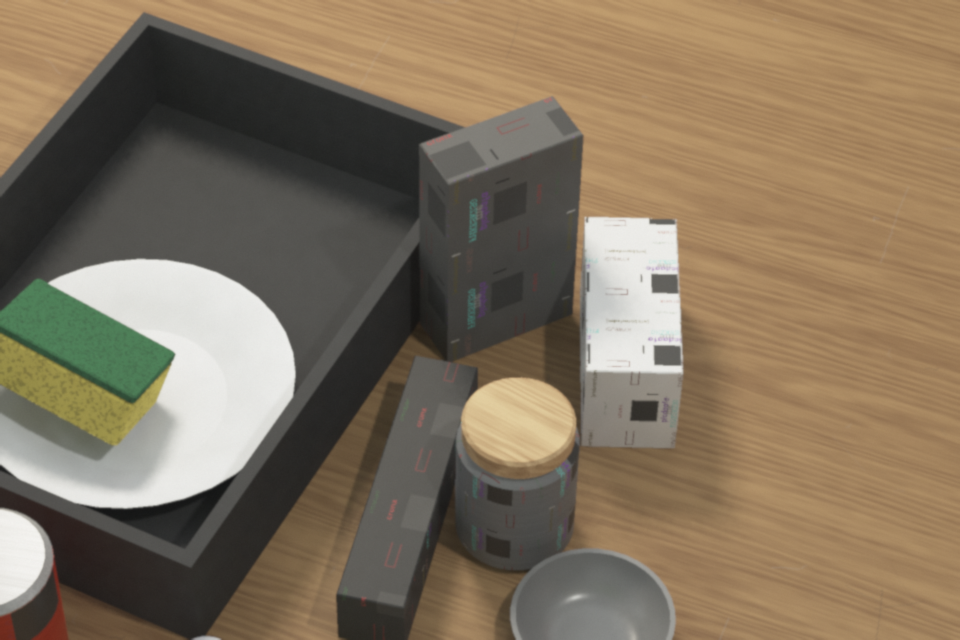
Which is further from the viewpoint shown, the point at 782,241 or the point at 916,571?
the point at 782,241

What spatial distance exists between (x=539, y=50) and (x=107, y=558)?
1.782 feet

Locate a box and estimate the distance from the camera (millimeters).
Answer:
(630,333), 1571 millimeters

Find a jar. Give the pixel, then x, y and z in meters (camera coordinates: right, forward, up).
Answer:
[516, 473], at (0.021, 1.471, -0.086)

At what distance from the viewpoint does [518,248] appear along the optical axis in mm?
1600

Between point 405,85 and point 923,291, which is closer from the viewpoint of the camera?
point 923,291

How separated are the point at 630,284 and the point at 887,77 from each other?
0.33 m

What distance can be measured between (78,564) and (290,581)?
4.89 inches

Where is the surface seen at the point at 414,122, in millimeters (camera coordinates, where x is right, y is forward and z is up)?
(-42, 1686, 127)

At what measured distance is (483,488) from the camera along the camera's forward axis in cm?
148.7

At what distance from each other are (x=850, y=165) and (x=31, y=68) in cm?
57.0

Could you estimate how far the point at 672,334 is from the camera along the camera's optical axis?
1.57 metres

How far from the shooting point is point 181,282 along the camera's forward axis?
1.66m

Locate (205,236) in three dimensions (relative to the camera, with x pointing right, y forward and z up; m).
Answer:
(-0.180, 1.713, 0.055)

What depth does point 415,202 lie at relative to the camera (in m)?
1.74

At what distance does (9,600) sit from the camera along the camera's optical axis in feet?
4.56

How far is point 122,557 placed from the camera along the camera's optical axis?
147.7 cm

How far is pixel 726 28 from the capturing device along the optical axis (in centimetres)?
185.8

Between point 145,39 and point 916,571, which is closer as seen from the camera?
point 916,571
